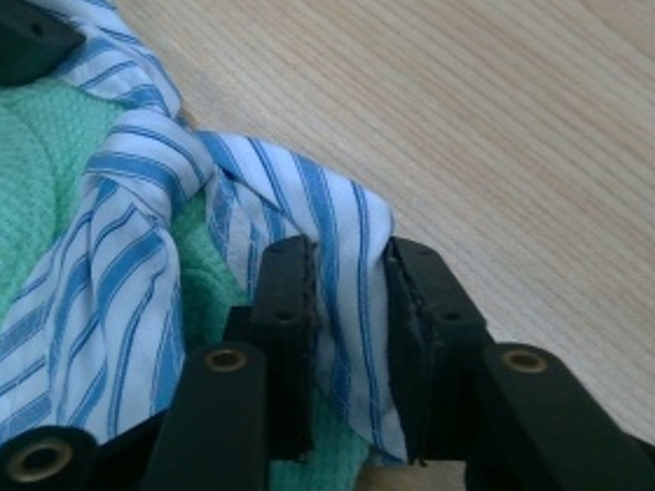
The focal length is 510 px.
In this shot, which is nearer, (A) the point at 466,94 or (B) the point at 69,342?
(B) the point at 69,342

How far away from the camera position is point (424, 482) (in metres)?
0.10

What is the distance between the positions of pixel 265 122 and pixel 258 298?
6.3 cm

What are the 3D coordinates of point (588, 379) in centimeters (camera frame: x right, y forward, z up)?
(5.4, 10.8, -2.8)

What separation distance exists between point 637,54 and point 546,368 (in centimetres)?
9.9

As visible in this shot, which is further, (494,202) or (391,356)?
(494,202)

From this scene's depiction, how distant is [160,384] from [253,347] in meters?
0.02

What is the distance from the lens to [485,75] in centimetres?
12.6

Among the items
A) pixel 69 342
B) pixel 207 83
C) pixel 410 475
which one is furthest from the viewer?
pixel 207 83

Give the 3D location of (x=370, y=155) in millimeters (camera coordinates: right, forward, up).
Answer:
(10, 122, 21)

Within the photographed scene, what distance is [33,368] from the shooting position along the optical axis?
0.277 ft

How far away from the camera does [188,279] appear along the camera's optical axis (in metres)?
0.09

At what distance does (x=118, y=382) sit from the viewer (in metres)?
0.07

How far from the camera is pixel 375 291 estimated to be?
0.279 feet

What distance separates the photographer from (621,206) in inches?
4.60

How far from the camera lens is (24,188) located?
0.10m

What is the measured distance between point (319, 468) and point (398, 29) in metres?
0.10

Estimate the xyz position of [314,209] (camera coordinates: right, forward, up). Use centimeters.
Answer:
(-0.2, 9.0, 0.6)

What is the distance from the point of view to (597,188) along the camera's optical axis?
0.12m

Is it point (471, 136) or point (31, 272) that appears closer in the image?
point (31, 272)

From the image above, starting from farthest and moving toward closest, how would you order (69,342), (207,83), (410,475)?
(207,83) > (410,475) > (69,342)

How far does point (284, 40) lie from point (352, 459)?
10.0cm

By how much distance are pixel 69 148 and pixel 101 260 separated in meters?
0.03
